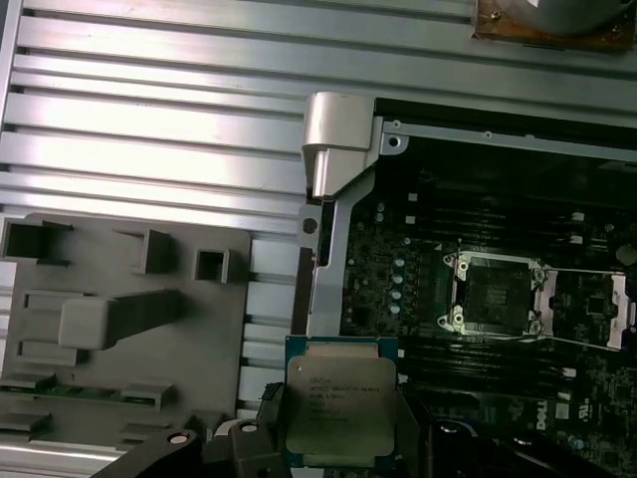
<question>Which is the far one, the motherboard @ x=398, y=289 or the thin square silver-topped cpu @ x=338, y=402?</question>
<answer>the motherboard</answer>
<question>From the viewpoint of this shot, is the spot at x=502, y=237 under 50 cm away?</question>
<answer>yes</answer>
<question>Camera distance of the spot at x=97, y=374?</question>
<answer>36.2 cm</answer>
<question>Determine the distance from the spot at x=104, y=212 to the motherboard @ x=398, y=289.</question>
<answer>29.0 cm</answer>
